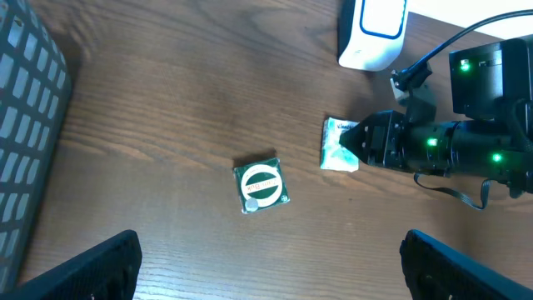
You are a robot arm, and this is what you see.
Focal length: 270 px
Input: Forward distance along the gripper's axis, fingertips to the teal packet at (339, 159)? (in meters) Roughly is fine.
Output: 0.29 m
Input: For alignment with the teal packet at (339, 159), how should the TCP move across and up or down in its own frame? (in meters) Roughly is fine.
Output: right by 0.11 m; down by 0.12 m
